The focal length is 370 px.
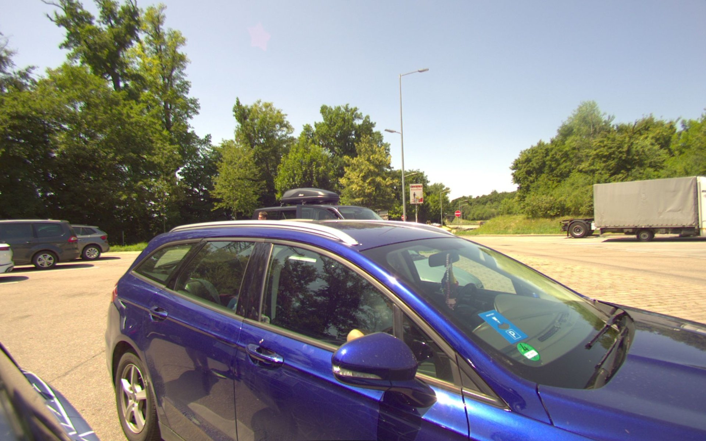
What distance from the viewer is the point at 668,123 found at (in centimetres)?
4311

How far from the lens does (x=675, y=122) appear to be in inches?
1518

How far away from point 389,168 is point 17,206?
22133mm

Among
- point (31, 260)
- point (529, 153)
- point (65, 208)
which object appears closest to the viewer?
point (31, 260)

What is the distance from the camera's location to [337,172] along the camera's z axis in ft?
226

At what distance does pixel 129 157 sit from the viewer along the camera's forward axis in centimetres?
2547

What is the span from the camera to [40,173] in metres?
23.1

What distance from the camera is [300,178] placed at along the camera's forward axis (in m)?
34.1

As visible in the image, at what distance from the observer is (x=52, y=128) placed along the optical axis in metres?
24.9

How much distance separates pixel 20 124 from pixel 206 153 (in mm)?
22205

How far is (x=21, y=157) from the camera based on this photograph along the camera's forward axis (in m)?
20.9

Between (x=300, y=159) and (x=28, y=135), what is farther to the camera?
(x=300, y=159)

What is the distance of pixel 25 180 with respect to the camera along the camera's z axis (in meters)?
21.3

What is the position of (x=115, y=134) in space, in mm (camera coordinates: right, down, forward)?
(-18266, -6495, 28911)

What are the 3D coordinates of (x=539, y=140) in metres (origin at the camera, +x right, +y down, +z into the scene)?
(25.25, -10.01, 48.10)

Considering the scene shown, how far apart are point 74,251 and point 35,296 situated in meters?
6.33

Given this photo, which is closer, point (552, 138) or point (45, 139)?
point (45, 139)

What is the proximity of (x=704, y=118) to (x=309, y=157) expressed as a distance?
38.3 m

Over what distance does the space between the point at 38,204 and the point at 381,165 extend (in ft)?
68.9

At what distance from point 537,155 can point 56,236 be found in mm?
48833

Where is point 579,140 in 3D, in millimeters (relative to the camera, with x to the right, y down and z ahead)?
(27677, -9087, 43767)

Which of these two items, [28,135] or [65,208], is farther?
[65,208]

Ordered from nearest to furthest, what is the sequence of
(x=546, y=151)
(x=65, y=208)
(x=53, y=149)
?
(x=65, y=208) → (x=53, y=149) → (x=546, y=151)
